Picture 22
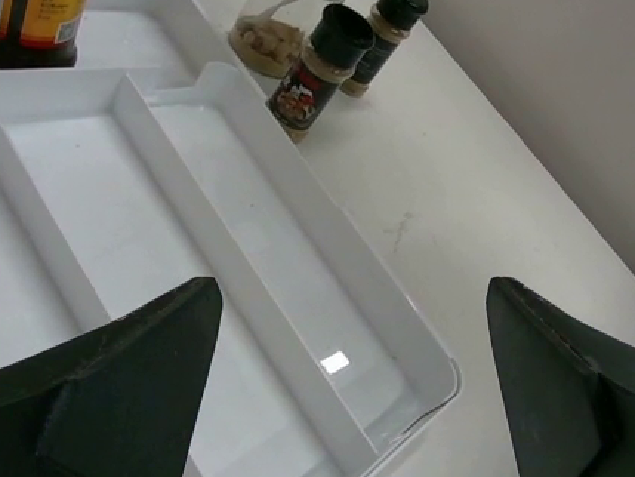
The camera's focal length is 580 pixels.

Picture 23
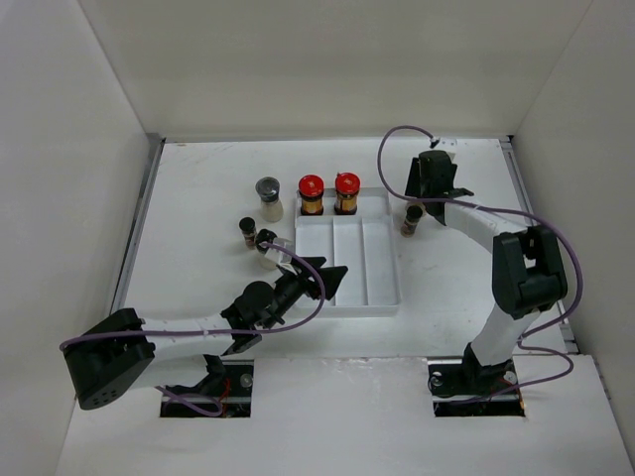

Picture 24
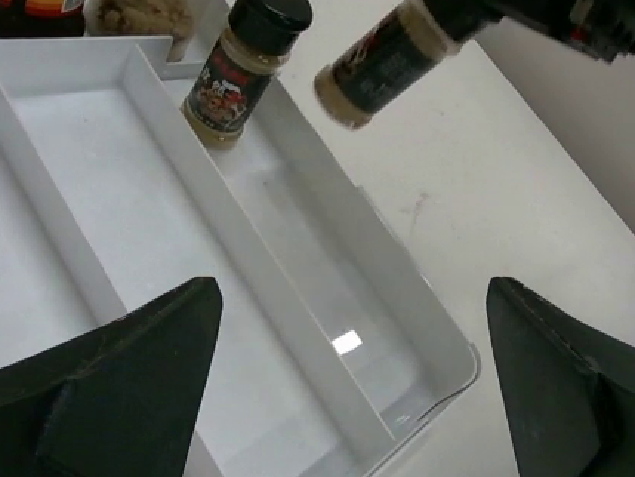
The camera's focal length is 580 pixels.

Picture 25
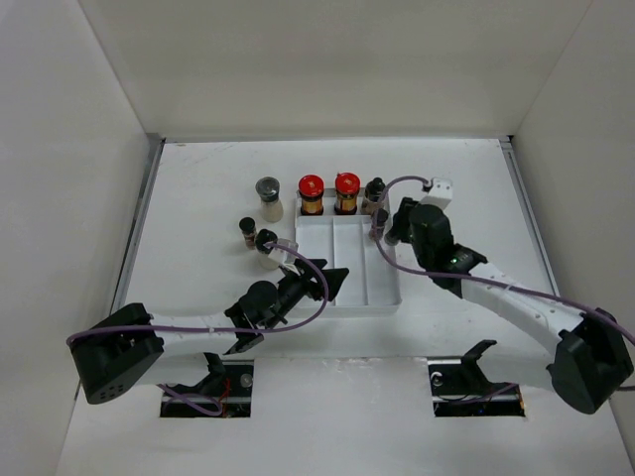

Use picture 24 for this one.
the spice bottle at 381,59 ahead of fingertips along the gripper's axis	16.9 centimetres
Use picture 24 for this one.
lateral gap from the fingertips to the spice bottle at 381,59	1.1 centimetres right
